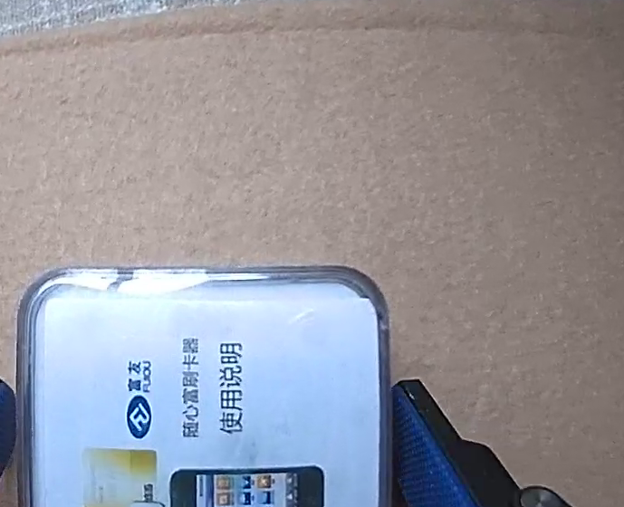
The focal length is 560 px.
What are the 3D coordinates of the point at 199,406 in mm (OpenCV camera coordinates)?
(-19, 28, 97)

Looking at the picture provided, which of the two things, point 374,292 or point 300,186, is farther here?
point 300,186

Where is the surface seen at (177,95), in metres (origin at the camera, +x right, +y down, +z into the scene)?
(-0.033, -0.041, 0.136)

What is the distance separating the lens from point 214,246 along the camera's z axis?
5.11 inches

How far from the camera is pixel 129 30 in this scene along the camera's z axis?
0.137 metres

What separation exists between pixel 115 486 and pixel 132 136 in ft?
0.273

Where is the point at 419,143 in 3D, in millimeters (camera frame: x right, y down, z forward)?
(30, -29, 147)

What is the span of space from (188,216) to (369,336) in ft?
0.173

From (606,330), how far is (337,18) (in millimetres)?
120

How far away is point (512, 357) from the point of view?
0.140m

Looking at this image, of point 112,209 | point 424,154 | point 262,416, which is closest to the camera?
point 262,416

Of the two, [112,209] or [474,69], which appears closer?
[112,209]

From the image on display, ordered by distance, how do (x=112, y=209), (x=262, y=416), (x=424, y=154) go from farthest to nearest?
(x=424, y=154) → (x=112, y=209) → (x=262, y=416)

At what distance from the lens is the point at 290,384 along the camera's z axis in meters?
0.101

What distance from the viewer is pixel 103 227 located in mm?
125

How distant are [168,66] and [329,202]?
5.5 cm

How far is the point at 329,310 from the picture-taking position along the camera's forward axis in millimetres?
105

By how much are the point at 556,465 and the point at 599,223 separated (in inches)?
2.80

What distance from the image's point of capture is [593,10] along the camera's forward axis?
177 mm

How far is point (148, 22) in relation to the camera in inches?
5.47

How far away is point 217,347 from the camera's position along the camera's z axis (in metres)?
0.099

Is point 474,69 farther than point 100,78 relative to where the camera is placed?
Yes

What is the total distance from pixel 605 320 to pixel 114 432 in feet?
0.446
